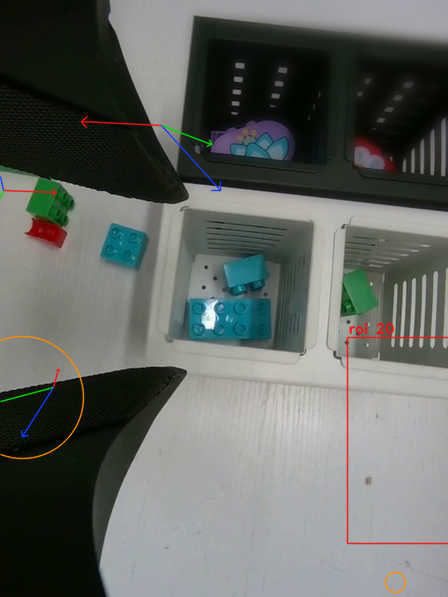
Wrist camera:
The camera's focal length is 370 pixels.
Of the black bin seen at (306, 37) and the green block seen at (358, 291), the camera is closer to the black bin.
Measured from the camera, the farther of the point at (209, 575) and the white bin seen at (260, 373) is the point at (209, 575).
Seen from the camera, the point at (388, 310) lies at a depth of thirty centimetres.
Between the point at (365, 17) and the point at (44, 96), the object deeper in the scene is the point at (365, 17).
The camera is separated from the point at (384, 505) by thirty-one centimetres.
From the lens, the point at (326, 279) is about twenty centimetres away.
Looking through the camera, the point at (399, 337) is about twenty-seven centimetres away.
